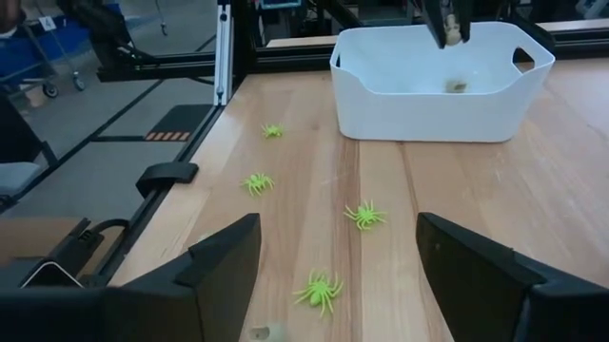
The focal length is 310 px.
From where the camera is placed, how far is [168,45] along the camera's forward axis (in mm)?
3118

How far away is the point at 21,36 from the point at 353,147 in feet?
11.572

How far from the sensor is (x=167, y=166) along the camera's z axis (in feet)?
1.056

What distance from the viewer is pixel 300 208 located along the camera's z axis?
0.267 metres

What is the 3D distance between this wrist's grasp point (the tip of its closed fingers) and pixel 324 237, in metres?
0.135

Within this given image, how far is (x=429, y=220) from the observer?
96 millimetres

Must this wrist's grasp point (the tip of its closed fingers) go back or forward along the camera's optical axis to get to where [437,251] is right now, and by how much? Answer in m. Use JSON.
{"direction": "back", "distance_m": 0.019}

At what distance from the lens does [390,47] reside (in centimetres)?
38.2

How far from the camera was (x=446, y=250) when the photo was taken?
0.085 meters

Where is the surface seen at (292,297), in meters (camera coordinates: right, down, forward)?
(-0.009, 0.084, 0.204)

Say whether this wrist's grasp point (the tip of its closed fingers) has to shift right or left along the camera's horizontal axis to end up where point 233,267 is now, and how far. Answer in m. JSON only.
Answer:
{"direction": "left", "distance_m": 0.029}

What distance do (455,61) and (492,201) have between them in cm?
20.8

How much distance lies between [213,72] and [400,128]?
357 mm

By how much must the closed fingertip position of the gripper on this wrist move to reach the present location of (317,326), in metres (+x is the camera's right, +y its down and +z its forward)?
(-0.004, 0.076, 0.078)

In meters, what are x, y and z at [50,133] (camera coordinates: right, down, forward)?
(-1.900, -0.281, 2.262)

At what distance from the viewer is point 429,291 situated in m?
0.197

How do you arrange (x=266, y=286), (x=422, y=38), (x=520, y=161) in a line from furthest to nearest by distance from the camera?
(x=422, y=38)
(x=520, y=161)
(x=266, y=286)

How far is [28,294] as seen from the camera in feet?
0.118

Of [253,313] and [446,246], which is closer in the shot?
[446,246]

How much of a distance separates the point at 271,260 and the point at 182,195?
0.408 ft

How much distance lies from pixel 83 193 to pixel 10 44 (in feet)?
6.219

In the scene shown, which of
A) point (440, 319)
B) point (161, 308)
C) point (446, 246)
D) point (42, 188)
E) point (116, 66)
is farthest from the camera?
point (42, 188)

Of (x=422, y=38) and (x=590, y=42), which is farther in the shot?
(x=590, y=42)

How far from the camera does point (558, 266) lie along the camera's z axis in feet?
0.663

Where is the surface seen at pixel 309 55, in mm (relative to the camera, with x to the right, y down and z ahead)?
(5, -190, 506)

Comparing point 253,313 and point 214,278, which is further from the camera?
point 253,313

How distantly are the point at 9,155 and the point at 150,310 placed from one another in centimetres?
237.5
